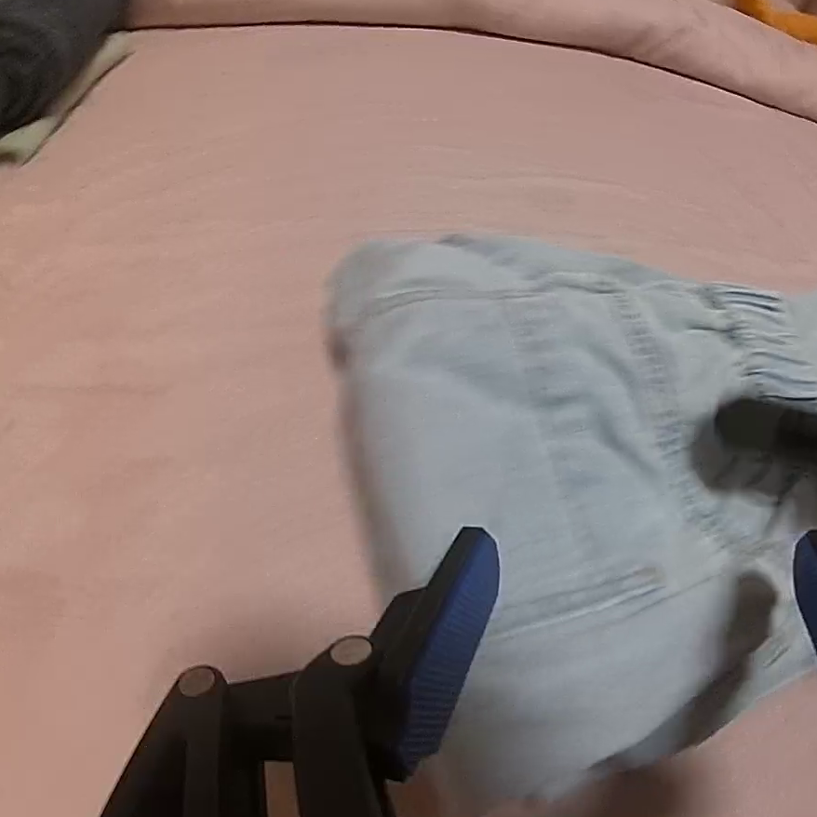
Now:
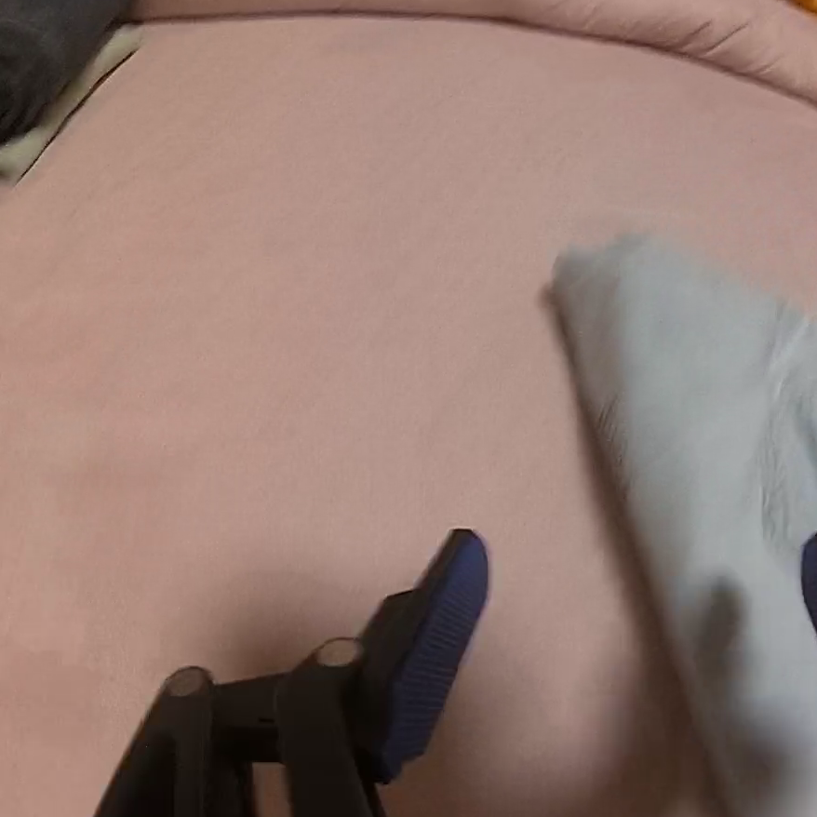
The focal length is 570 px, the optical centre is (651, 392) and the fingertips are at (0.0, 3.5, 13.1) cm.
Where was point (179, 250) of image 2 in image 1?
[181, 217]
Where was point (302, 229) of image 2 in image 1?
[290, 200]
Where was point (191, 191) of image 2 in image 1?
[189, 171]
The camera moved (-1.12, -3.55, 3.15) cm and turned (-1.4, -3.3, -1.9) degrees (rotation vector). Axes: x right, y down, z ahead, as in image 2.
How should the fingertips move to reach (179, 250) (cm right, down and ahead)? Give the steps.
In image 1: (181, 217)
Lens distortion: too large to triangulate
Depth by eye ≈ 17.5 cm
Right of the camera ≈ -20.2 cm
Down from the camera ≈ -6.1 cm
Offset = (right, down, depth) - fingertips = (-20.2, -6.1, 17.5) - (0.0, 3.5, 13.1) = (-20.2, -9.6, 4.4) cm
Is that point where the fingertips would close? no
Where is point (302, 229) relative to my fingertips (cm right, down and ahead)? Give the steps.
In image 1: (290, 200)
Lens distortion: too large to triangulate
Depth by eye ≈ 20.9 cm
Right of the camera ≈ -15.3 cm
Down from the camera ≈ -7.2 cm
Offset = (right, down, depth) - fingertips = (-15.3, -7.2, 20.9) - (0.0, 3.5, 13.1) = (-15.3, -10.7, 7.8) cm
Is that point where the fingertips would close? no
